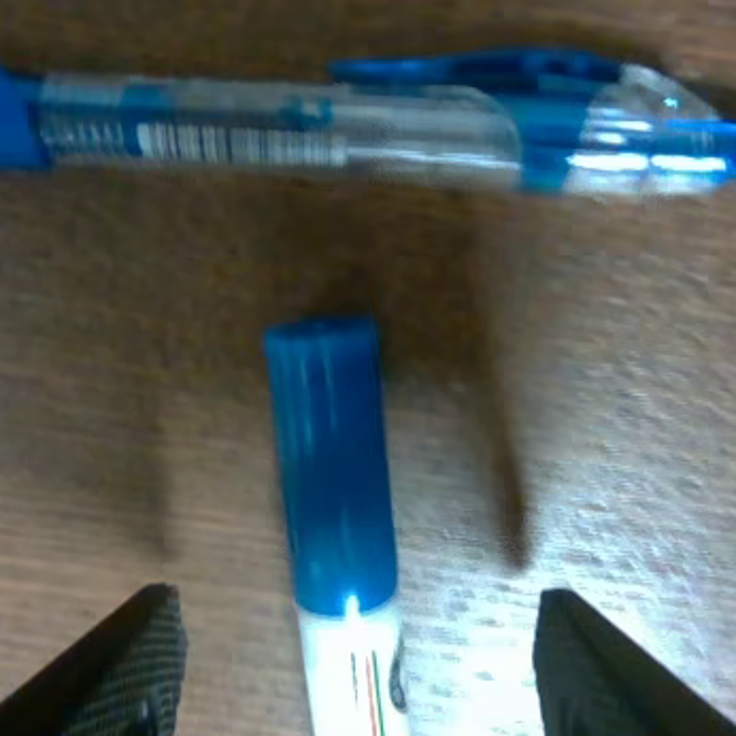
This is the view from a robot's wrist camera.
**I need the offset from my fingertips to the blue marker at x=322, y=347 along my own left/right, up/down and forward/back axes. [millimeters]**
Left by 5 millimeters / up by 38 millimeters / forward by 4 millimeters

**I need the offset from my fingertips to the blue pen at x=503, y=120 along my own left/right, up/down and forward/back axes. [millimeters]**
Right by 16 millimeters / up by 64 millimeters / forward by 11 millimeters

